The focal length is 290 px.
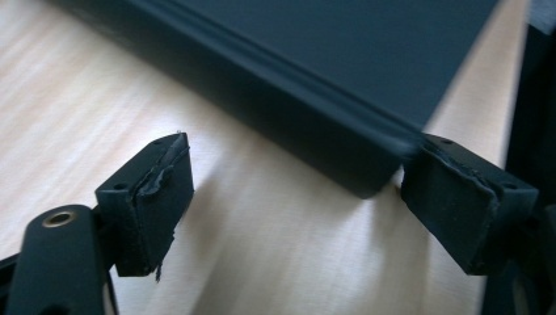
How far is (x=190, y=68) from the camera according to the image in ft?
0.372

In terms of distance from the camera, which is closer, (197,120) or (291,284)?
(291,284)

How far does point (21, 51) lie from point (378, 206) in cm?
17.4

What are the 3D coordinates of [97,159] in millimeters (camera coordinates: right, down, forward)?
(-70, 1, 109)

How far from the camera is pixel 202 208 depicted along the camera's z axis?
10.1cm

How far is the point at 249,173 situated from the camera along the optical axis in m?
0.106

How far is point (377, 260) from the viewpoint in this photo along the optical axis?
9.3 centimetres

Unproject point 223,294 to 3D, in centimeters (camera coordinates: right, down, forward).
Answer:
(-1.7, 4.3, 8.9)

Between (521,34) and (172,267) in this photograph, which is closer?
(172,267)

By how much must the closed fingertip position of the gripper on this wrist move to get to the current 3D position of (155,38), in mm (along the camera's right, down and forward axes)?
(-59, -50, 3)

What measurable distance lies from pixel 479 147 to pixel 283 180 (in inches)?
2.98

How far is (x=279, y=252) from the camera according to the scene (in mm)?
94

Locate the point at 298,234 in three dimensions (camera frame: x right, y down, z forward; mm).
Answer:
(7, 26, 97)

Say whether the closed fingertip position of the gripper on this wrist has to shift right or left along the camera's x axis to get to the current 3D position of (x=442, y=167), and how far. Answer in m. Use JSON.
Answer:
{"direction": "right", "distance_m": 0.033}

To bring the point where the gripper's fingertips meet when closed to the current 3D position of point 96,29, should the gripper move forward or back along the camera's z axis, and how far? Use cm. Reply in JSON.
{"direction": "forward", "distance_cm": 2.7}

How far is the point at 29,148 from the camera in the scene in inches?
4.41

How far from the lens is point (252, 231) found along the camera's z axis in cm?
9.7

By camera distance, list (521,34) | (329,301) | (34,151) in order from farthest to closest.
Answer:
(521,34) → (34,151) → (329,301)

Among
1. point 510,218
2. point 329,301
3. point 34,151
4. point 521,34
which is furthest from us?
point 521,34

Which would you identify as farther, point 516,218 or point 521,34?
point 521,34

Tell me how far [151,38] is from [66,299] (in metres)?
0.102

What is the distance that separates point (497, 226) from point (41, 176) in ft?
0.476

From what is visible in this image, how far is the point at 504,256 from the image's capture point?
2.50 inches

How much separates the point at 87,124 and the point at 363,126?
109 millimetres

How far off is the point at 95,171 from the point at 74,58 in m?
0.062

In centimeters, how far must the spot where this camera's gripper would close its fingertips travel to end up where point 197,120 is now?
4.6

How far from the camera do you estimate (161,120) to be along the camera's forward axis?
0.116 meters
